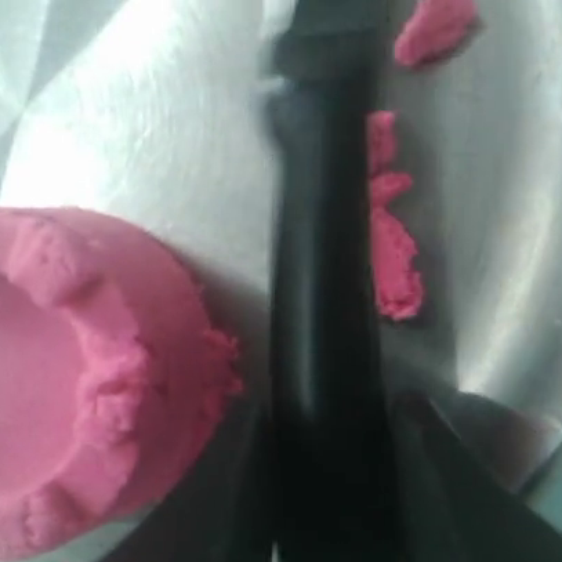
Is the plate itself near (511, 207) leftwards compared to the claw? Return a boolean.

false

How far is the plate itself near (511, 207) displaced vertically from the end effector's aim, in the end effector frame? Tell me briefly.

Around 4.2cm up, I think.

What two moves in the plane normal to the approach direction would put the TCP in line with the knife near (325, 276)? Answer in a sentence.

That's 0.2cm right and 3.5cm up.

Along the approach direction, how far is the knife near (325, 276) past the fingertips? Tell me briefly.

Close to 0.5cm.

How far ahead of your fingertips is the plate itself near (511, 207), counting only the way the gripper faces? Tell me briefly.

Approx. 2.7cm.

